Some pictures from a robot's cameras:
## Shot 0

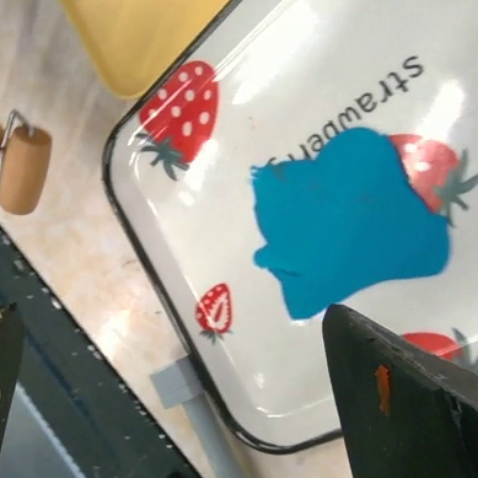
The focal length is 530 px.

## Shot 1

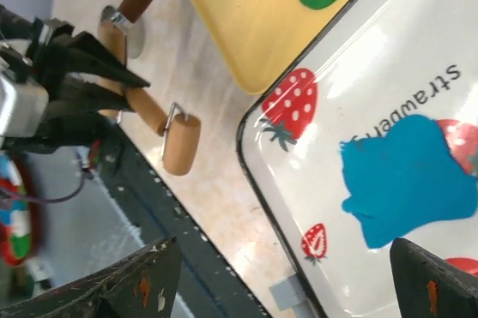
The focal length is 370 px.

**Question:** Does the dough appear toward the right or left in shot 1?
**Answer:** right

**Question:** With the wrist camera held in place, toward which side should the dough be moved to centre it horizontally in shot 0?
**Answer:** left

